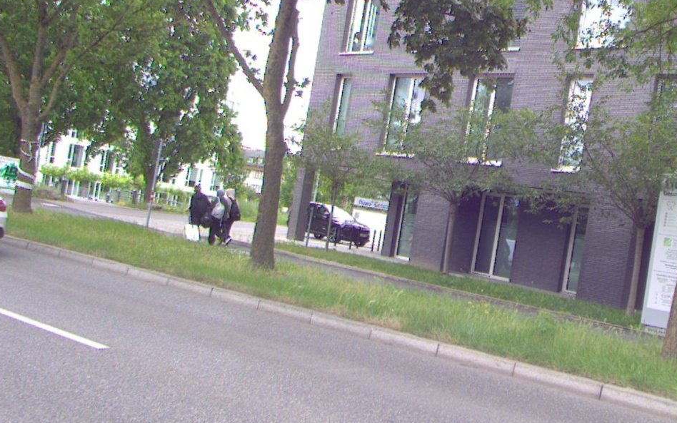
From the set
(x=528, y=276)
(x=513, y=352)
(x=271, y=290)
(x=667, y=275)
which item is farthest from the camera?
(x=528, y=276)

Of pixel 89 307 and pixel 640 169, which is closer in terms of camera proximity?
pixel 89 307

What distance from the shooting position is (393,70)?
24494 mm

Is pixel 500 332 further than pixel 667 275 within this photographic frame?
No

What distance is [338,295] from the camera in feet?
34.6

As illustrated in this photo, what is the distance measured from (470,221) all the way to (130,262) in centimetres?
1311

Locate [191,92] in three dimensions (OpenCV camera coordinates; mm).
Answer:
(-7634, -6158, 40366)

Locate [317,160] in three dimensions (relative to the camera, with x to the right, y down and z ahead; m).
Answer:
(-0.57, -1.48, 22.05)

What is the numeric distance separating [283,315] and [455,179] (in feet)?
35.1

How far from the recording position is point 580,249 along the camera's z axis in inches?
804

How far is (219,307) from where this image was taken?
9860 millimetres

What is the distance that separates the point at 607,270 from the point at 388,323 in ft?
36.3

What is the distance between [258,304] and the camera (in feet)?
32.9

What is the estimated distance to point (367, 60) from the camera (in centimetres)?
2555

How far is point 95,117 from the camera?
34.2 metres

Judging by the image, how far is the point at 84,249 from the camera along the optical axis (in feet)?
44.0

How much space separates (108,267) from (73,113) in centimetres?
2470

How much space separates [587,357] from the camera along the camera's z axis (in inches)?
293

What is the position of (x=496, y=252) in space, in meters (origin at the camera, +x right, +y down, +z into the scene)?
(5.16, 1.28, 22.49)

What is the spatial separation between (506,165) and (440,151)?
14.6 ft

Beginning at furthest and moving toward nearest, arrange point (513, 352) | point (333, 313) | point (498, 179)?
1. point (498, 179)
2. point (333, 313)
3. point (513, 352)

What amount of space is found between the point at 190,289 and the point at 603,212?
942cm

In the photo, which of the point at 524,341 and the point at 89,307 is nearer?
the point at 524,341
